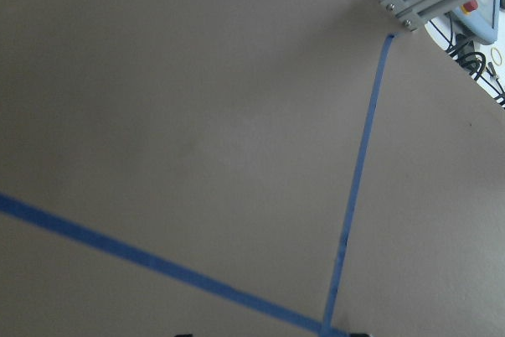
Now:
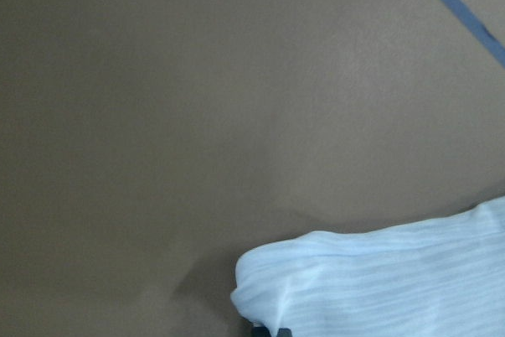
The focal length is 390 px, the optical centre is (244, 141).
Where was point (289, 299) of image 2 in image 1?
out of view
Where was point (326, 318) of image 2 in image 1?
out of view
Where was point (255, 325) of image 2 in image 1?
out of view
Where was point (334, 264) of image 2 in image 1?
out of view
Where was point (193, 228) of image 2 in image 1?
out of view
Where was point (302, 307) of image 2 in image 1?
out of view
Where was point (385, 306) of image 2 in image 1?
out of view
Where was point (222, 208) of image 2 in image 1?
out of view
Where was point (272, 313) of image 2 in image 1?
out of view
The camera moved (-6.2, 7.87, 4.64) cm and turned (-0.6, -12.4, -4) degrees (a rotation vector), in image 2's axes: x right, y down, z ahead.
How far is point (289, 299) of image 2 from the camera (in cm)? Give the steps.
In image 1: out of view, so can't triangulate
Depth: about 18.4 cm
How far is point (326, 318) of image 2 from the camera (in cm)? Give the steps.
In image 1: out of view, so can't triangulate
Depth: about 19.1 cm
